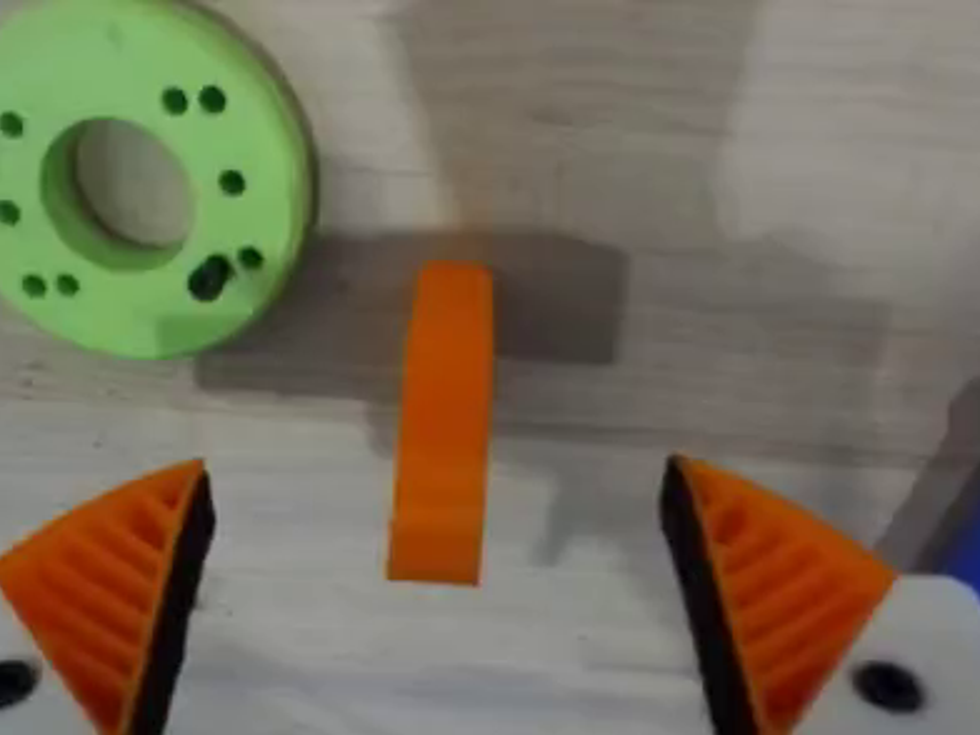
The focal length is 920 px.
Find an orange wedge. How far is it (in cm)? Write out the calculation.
Position in the image: (443, 418)
Endpoints: (398, 418), (491, 425)
Span in pixels = √((491 − 398)² + (425 − 418)²) = 93 px
Real span ≈ 2.0 cm
Distance from the camera = focal length × real span ÷ span in pixels = 920 × 2.0 ÷ 93 = 19.8 cm
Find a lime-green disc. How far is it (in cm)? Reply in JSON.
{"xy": [123, 173], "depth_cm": 23.9}
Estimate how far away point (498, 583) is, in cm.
30.1
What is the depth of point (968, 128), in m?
0.224
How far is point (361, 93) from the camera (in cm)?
22.6
